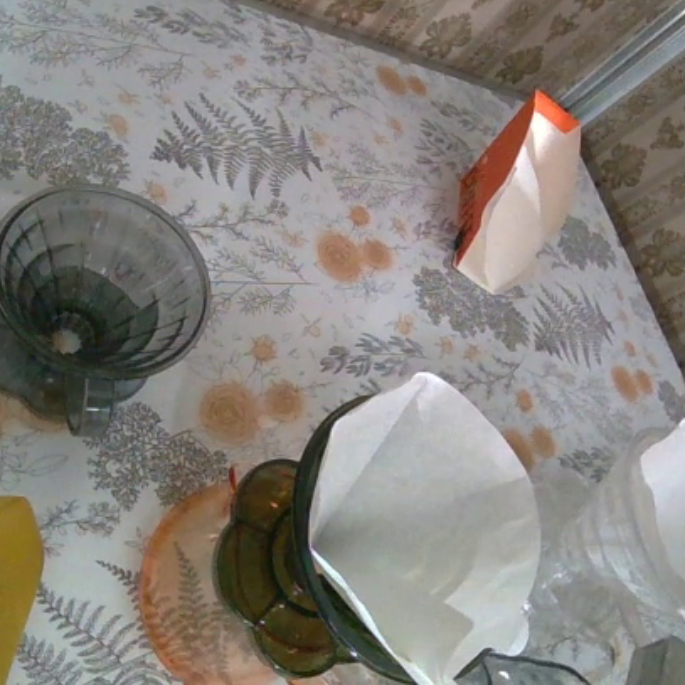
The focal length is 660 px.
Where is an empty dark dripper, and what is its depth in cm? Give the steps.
Location: (96, 292)
Edges: (24, 402), (147, 203)
Apparent span = sqrt((147 - 24)**2 + (402 - 203)**2) = 234 px
Real span ~ 12.1 cm
Distance = focal length * real span / apparent span = 660 * 12.1 / 234 = 34.1 cm
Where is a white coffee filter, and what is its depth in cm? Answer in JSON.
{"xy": [433, 512], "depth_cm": 28.0}
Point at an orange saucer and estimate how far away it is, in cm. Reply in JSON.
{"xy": [177, 594], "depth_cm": 34.4}
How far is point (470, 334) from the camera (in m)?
0.586
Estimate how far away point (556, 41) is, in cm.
85.0
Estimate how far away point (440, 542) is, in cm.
27.2
